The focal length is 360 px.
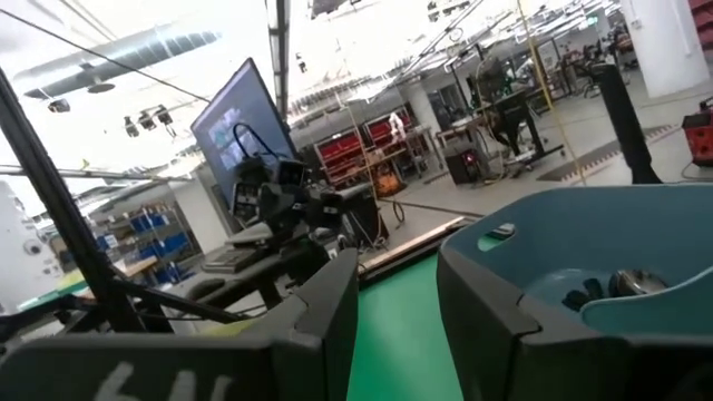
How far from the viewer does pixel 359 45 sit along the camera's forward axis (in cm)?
503.7

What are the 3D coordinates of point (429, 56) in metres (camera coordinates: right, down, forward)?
(1.043, -2.141, 5.295)

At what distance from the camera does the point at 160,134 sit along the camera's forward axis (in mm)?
4820

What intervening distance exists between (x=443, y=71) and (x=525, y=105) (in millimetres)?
1298

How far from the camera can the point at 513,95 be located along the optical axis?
15.860 ft

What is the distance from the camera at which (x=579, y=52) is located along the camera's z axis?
5.12 meters

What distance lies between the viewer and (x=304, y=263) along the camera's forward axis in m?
0.73

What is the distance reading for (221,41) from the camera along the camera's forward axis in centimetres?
388.6

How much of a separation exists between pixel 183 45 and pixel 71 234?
3744 mm

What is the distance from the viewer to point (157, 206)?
15.814ft

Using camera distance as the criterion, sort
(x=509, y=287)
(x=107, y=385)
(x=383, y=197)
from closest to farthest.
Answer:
(x=107, y=385) < (x=509, y=287) < (x=383, y=197)

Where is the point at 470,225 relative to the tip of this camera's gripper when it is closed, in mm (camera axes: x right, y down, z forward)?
(138, 13, 371)

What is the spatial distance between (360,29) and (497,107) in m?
2.15

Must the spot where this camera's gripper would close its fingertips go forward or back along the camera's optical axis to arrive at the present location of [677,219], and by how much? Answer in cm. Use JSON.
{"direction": "forward", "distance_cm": 23.7}

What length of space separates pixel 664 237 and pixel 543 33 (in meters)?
5.78

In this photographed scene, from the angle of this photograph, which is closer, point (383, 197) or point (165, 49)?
point (165, 49)

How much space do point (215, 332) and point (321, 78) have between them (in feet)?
15.99

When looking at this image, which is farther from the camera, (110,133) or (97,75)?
(110,133)

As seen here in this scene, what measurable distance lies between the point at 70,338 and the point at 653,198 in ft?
1.52

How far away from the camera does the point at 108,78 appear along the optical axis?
12.074 ft

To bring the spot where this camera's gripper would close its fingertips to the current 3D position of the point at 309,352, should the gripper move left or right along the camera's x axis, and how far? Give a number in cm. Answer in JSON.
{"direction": "left", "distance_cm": 1.8}

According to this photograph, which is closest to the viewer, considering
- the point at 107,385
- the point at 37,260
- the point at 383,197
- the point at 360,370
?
the point at 107,385

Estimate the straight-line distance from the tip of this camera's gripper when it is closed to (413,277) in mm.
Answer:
601

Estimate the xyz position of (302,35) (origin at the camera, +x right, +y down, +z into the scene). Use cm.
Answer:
(-75.9, -226.2, 487.9)

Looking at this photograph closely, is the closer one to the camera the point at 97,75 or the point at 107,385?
the point at 107,385

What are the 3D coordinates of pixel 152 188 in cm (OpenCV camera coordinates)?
(-278.8, -17.8, 485.2)

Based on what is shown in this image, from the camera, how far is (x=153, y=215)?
468.5 centimetres
